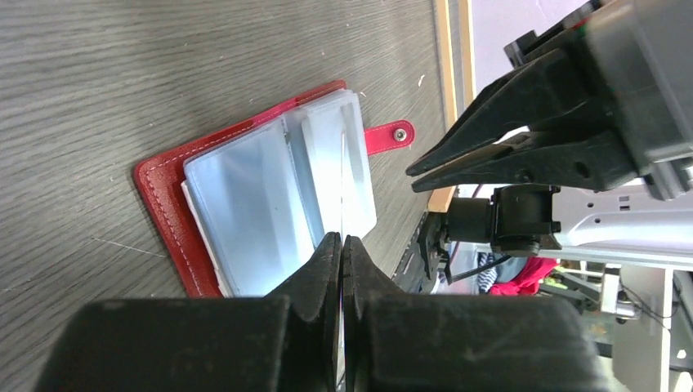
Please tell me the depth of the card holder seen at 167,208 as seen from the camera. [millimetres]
It's 126 millimetres away.
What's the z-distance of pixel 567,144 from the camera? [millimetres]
144 millimetres.
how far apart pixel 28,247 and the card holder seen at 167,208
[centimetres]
Roughly 4.0 centimetres.
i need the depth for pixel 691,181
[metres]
About 0.131 metres.
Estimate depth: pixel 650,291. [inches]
That's 31.9 inches.
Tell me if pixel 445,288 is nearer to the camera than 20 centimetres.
no
